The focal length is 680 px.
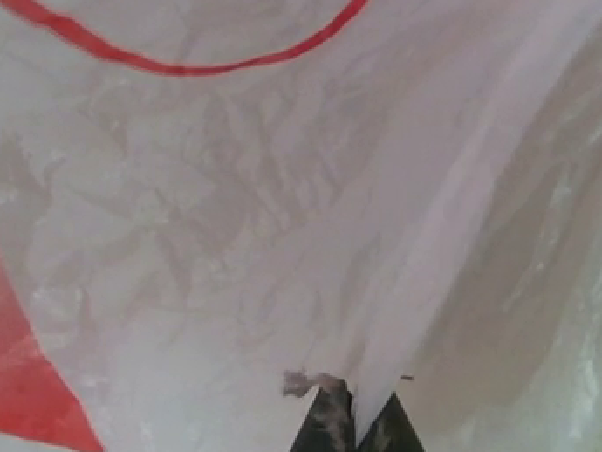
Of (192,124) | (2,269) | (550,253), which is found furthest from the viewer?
(2,269)

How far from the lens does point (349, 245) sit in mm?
119

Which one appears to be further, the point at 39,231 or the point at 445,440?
the point at 39,231

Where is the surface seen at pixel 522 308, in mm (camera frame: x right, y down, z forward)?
(35, 13, 106)

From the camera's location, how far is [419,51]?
0.10 meters

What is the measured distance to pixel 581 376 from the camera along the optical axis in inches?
4.19

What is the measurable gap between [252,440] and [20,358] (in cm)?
5.5

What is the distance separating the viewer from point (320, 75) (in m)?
0.11

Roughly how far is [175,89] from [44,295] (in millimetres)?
54

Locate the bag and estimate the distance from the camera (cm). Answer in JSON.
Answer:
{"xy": [142, 199], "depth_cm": 13.1}

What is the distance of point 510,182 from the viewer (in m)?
0.10

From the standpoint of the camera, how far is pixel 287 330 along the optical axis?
0.13 metres

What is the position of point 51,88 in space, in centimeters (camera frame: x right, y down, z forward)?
(-4.8, -2.7, 13.3)

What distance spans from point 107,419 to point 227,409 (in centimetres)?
2.9

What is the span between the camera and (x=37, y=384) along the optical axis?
151mm

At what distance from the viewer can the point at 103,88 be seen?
0.13m

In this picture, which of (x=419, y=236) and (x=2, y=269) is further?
(x=2, y=269)

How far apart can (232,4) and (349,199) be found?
39 mm
